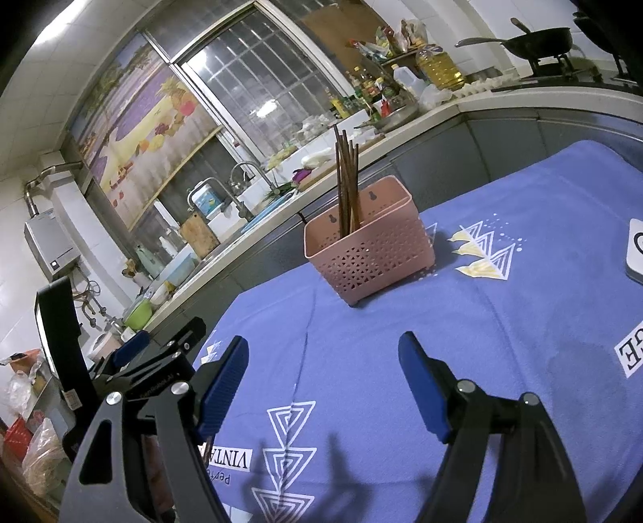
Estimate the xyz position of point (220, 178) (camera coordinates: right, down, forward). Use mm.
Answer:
(-657, -614, 1377)

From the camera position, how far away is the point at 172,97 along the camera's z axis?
1.040 metres

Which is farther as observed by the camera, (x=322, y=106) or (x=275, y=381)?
(x=322, y=106)

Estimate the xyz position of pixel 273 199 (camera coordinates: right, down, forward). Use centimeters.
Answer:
(-27.5, -40.9, 127.2)

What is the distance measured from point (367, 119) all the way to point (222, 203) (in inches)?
38.14

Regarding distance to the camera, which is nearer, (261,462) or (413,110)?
(261,462)

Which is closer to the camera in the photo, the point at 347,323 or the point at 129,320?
the point at 347,323

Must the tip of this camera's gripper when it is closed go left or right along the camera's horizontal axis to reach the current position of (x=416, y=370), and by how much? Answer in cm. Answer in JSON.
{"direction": "right", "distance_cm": 3.8}

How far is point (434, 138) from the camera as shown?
0.739 metres

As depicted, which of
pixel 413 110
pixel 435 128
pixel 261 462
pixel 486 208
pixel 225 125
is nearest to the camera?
pixel 261 462

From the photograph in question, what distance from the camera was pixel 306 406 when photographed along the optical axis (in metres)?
0.279

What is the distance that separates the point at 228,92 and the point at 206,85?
17.5 cm

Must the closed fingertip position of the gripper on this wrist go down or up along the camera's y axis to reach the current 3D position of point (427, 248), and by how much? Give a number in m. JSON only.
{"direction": "up", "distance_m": 0.073}

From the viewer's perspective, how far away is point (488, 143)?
66.0 cm

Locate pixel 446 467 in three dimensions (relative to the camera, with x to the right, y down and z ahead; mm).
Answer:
(31, 48, 42)

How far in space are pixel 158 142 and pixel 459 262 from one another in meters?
1.756

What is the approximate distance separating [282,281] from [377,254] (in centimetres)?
35.5

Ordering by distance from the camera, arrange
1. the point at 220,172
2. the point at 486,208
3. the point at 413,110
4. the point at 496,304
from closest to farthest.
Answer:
the point at 496,304, the point at 486,208, the point at 413,110, the point at 220,172

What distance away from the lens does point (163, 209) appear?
1.400 metres

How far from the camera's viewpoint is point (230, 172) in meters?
1.365

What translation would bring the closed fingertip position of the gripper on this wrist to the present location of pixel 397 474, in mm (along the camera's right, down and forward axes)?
(63, 139, 28)

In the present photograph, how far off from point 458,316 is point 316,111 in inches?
60.68

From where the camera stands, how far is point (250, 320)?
562mm

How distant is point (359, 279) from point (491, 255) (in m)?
0.189

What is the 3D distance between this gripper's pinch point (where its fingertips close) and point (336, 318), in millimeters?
248

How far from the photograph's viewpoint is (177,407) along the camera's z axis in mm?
62

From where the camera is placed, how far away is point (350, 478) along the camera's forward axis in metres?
0.177
